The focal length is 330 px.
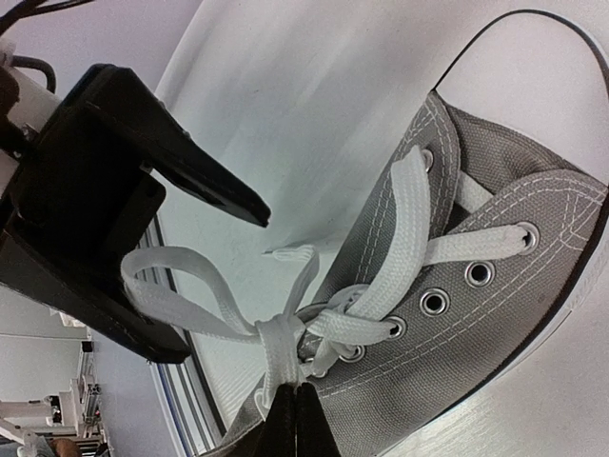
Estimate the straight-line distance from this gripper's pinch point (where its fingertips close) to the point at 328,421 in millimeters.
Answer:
29

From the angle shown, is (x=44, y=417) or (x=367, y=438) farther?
(x=44, y=417)

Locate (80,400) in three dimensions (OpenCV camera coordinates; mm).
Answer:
(-650, 512, 740)

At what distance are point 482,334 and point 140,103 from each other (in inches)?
5.29

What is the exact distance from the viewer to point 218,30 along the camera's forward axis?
0.365m

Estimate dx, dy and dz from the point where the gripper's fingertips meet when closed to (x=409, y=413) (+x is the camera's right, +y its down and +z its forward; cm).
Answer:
(3.6, 1.2, 0.2)

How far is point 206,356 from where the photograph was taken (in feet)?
0.893

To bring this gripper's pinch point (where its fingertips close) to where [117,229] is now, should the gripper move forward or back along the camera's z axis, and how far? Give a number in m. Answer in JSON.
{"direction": "forward", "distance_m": 0.043}

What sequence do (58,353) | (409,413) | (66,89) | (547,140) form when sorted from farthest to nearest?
(58,353) > (66,89) > (409,413) > (547,140)

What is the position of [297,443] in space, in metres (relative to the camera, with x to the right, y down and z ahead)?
(0.000, 0.054, 0.071)

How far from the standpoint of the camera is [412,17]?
15.8 centimetres

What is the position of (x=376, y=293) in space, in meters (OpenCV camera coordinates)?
(0.022, 0.018, 0.090)

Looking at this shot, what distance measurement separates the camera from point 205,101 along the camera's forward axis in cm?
34.6

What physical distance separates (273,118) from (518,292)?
0.688 ft

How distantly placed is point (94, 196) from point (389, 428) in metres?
0.148

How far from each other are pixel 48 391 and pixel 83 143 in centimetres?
191.6

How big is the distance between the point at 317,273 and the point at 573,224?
0.452ft

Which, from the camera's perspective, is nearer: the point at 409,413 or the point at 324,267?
the point at 409,413

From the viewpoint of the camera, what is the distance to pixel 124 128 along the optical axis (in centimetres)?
9.7

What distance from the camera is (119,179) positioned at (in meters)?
0.130

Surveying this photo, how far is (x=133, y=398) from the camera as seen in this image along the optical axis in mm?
404

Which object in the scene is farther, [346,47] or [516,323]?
[346,47]

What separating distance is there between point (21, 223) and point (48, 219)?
0.47 inches

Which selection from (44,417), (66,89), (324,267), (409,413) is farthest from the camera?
(44,417)

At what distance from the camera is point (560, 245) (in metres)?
0.072

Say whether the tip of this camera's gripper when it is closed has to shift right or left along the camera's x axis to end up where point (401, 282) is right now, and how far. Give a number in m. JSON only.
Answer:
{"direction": "right", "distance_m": 0.026}

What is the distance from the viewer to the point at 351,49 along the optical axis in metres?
0.191
